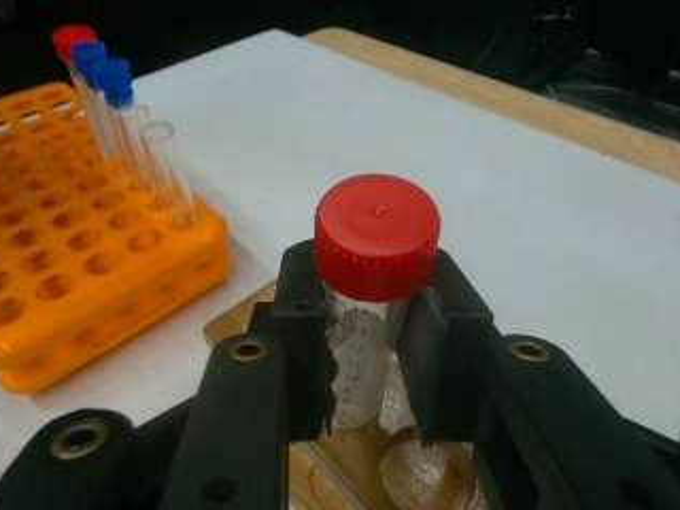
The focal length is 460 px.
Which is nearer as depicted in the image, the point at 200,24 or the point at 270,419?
the point at 270,419

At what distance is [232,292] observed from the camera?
265mm

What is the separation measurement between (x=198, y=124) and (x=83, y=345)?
0.813ft

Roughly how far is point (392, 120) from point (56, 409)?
32.5 cm

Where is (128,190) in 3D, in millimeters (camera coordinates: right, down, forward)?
(-120, -37, 255)

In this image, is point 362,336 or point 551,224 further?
point 551,224

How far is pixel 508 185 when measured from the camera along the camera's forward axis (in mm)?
336

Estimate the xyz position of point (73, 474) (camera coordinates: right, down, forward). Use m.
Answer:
(-0.029, 0.024, 0.049)

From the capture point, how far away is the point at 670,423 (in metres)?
0.21

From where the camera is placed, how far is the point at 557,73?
1.84m

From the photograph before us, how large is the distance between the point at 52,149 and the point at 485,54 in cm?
143.8

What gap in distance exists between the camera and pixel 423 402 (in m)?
0.08

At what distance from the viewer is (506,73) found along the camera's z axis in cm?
151.7

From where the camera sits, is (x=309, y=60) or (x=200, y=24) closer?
(x=309, y=60)

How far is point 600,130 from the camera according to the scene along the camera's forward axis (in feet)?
1.40

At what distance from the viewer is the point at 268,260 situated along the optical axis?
11.14 inches

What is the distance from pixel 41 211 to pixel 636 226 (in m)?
0.36
